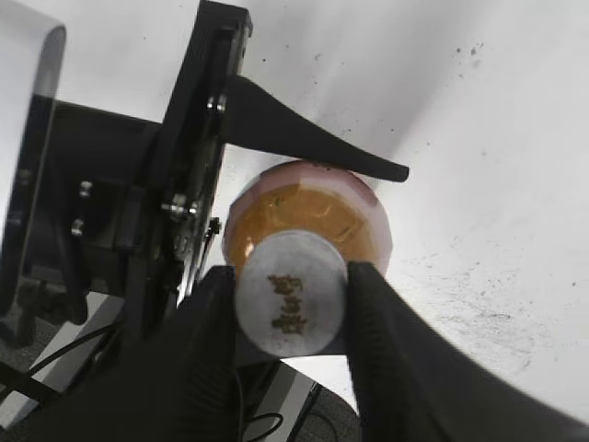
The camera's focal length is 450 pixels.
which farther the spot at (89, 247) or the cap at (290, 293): the spot at (89, 247)
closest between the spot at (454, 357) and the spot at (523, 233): the spot at (454, 357)
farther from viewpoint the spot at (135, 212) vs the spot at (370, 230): the spot at (370, 230)
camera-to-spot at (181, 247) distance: 15 centimeters
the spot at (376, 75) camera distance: 30 centimeters
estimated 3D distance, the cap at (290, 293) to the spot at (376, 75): 22 centimeters
